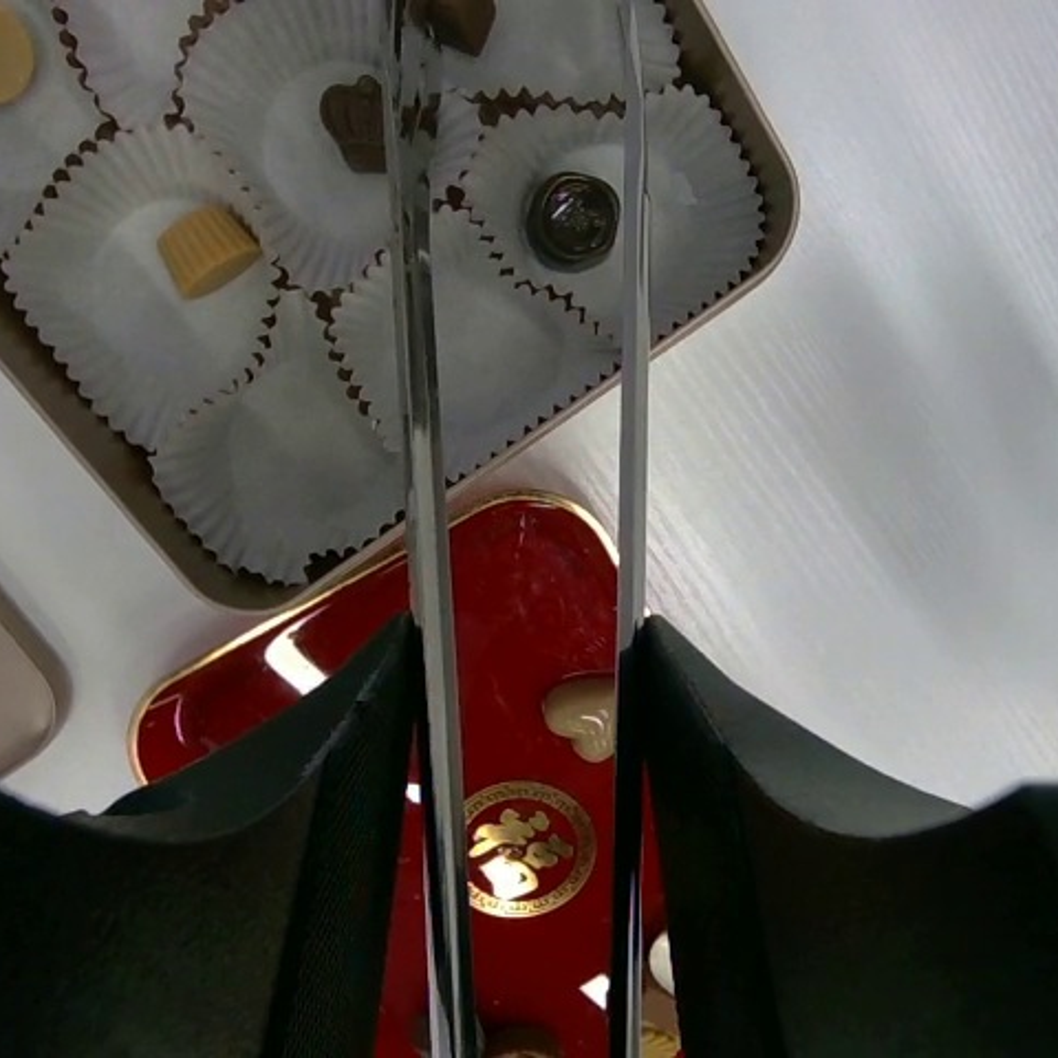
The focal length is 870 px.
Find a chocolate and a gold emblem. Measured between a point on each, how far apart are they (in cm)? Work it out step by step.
Chocolate: at (571, 214), depth ≈ 24.1 cm
Gold emblem: at (532, 854), depth ≈ 30.7 cm
Gap across the image ≈ 20.3 cm
Depth gap = 30.7 - 24.1 = 6.6 cm
Distance = √(gap across the image² + depth gap²) = √(20.3² + 6.6²) = 21.3 cm
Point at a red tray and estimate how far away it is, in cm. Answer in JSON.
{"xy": [532, 560], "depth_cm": 28.1}
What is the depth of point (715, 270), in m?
0.236
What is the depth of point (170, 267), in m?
0.238
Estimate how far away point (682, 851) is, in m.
0.095
